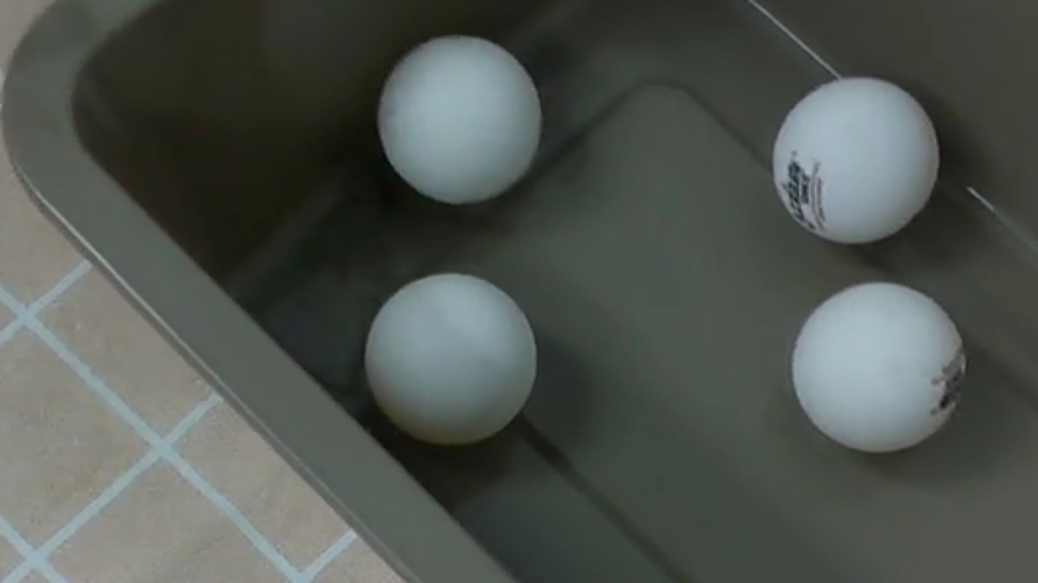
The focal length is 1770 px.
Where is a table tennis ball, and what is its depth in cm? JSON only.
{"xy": [455, 92], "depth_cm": 42.8}
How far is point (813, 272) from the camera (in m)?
0.455
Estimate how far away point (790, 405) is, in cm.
44.2
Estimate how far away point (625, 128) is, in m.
0.464
